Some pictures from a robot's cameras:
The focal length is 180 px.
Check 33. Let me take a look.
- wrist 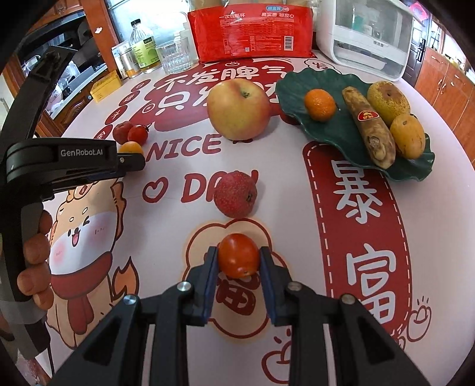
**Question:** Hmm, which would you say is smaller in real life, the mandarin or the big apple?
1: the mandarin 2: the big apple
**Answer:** 1

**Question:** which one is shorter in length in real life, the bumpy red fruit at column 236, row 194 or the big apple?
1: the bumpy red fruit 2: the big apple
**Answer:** 1

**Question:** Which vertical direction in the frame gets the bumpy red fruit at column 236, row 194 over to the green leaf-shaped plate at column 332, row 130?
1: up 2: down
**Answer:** 1

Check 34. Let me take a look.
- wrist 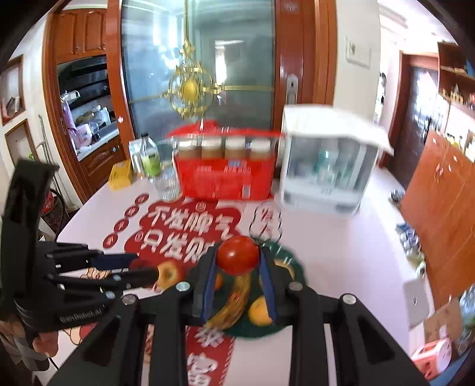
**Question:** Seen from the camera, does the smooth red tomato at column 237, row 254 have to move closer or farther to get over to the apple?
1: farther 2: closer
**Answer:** 1

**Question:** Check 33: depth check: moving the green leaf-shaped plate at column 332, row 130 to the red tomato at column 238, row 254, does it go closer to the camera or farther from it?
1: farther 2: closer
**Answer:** 2

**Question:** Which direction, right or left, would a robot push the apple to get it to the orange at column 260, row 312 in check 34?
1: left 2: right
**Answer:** 2

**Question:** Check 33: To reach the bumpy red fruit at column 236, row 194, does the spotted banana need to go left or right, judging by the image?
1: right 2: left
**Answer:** 2

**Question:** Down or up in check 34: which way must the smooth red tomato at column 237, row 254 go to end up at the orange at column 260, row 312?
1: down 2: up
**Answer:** 1

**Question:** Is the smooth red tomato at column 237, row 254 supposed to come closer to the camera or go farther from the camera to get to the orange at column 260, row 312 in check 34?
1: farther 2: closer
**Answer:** 1

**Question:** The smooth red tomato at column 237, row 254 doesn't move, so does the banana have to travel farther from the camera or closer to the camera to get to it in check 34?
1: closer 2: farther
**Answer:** 1

